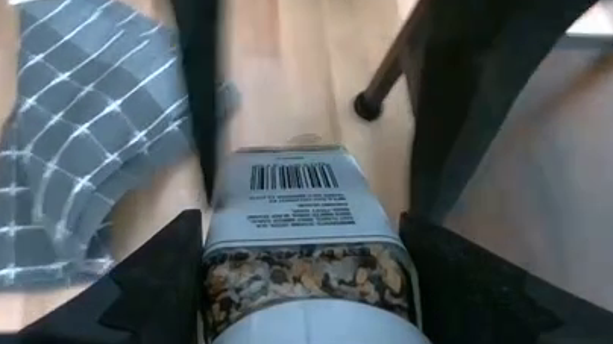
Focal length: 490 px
### Tell me how far into the scene the silver-lidded spice jar seen at (x=308, y=259) sits, measured from the camera.
0.087 m

### Pixel (x=553, y=249): how much farther than pixel (x=144, y=296)?
0.253 m

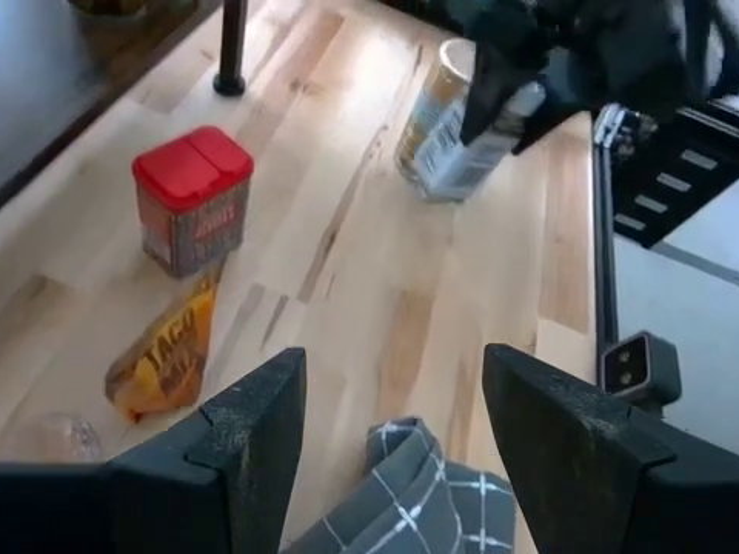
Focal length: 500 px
### Tell me how far into the scene the taco seasoning packet seen at (x=163, y=362) sits, measured from the camera.
0.237 m

